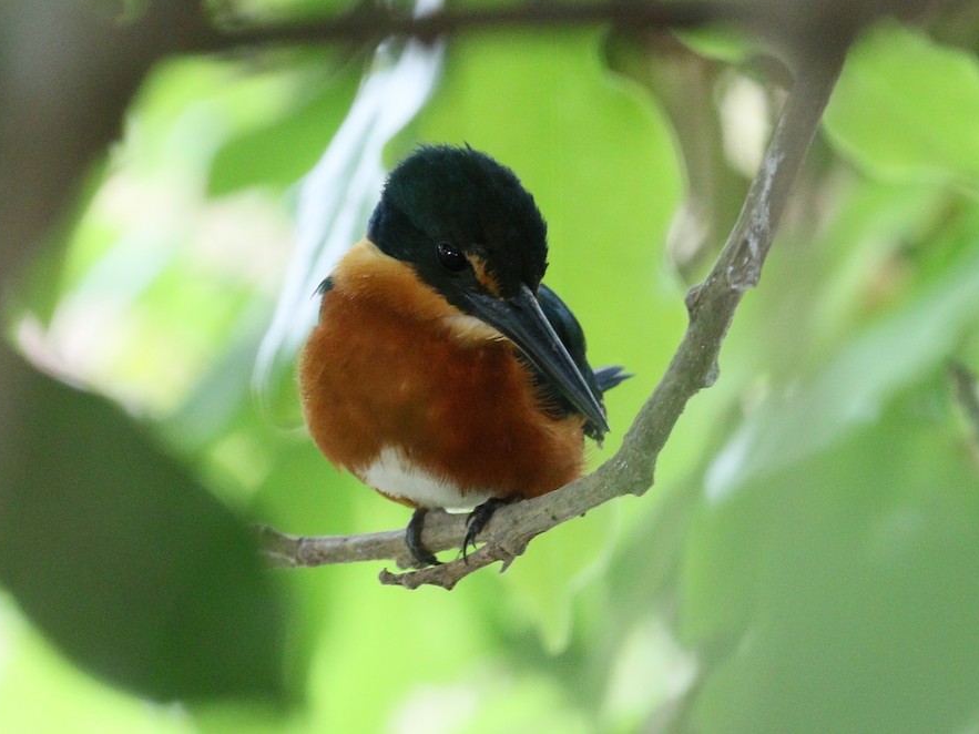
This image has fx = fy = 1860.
Q: what's the gap in depth from pixel x=7, y=445 to pixel x=232, y=123
1: 18.9 centimetres
2: 3.2 centimetres
3: 10.4 centimetres
4: 5.7 centimetres
A: 3
Q: Which has the lower depth value, the blurred leaf located at x=891, y=349 or the bird located at x=449, y=348?
1: the bird
2: the blurred leaf
A: 2
Q: I wonder if pixel x=218, y=297 is further away from the camera than pixel x=94, y=418.
1: No
2: Yes
A: 2
